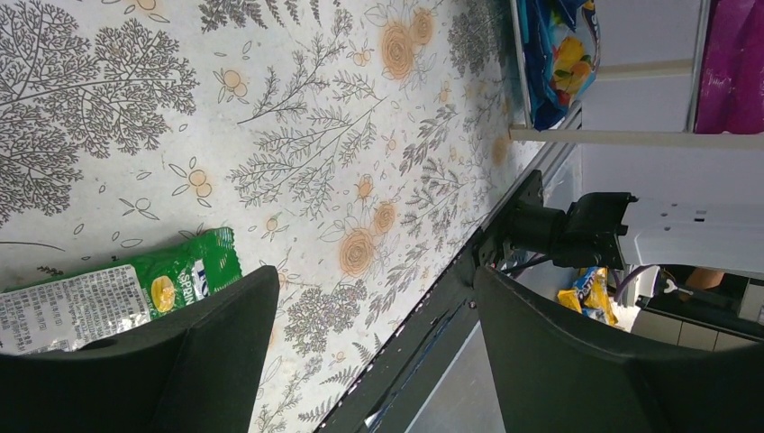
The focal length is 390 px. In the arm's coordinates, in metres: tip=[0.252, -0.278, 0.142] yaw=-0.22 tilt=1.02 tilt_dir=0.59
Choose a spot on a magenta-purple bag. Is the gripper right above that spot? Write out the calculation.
Magenta-purple bag: at (731, 95)
Where the gripper would land: (219, 222)
Offset right in the image: about 0.366 m
Offset up in the image: about 0.090 m
Image right, in the arm's axes = (cos(yaw), sin(yaw)) = (cos(-0.22), sin(-0.22)) = (0.976, -0.218)
Image up, in the arm's axes = (-sin(yaw), cos(yaw)) = (0.218, 0.976)
Move = offset right * image right + offset up * image up = 0.366 * (0.976, -0.218) + 0.090 * (0.218, 0.976) = (0.377, 0.008) m
Goal = tip + move = (0.252, -0.278) + (0.377, 0.008) = (0.629, -0.270) m
Length of the move = sqrt(0.377^2 + 0.008^2) = 0.377 m
Lined up (within 0.02 m)? 0.377 >= 0.02, so no
